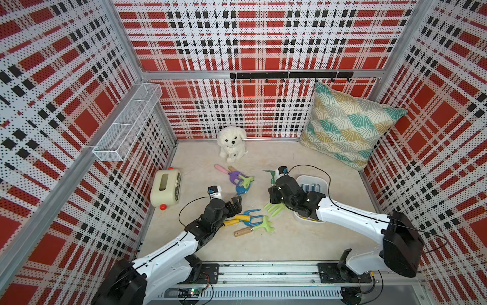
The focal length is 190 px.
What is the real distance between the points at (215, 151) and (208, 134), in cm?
17.3
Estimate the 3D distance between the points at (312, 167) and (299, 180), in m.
0.240
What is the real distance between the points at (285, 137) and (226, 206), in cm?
71.4
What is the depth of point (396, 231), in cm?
48.4
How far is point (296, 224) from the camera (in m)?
0.882
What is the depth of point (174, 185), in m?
0.918
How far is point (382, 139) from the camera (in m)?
0.971
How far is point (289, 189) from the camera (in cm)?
61.2
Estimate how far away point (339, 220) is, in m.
0.523
